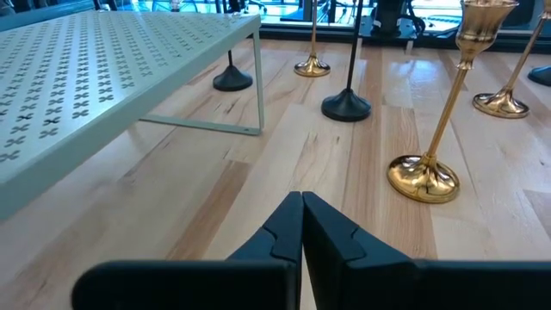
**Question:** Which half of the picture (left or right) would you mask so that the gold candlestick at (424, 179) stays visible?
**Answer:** Left

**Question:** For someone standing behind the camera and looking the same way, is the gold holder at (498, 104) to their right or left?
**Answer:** Right

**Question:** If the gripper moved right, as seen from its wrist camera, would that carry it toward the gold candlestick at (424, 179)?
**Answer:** Yes

